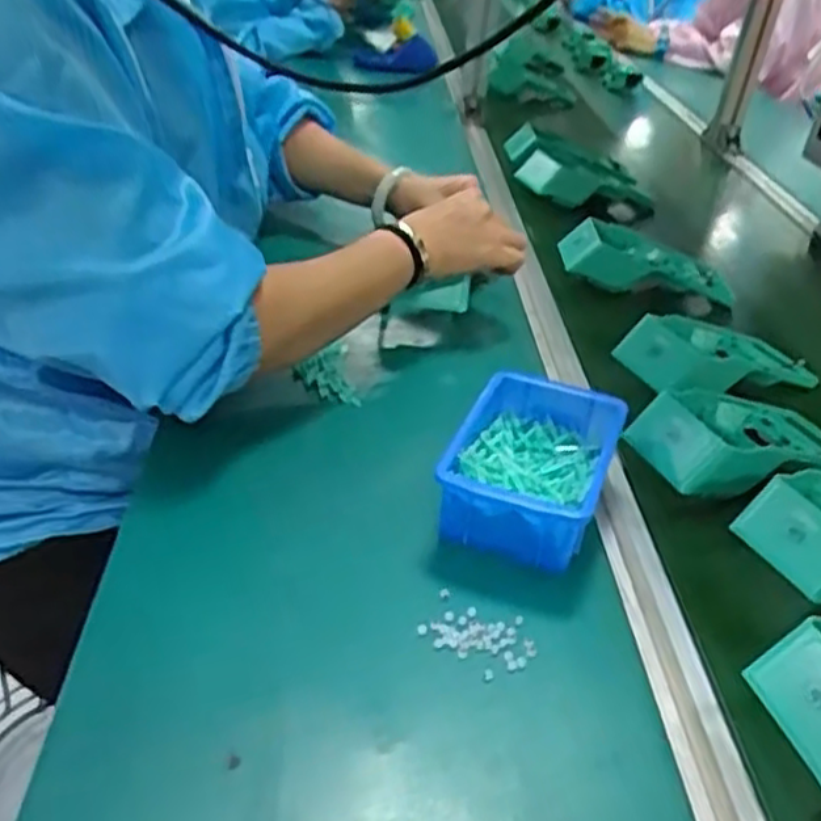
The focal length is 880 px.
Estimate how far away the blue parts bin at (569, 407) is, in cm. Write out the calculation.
Opposite edges: (552, 382), (496, 552)
Real span ~ 12.1 cm
Span in the image = sqrt((552 - 496)**2 + (552 - 382)**2) = 179 px
Depth = focal length * real span / span in the image = 880 * 12.1 / 179 = 59.5 cm
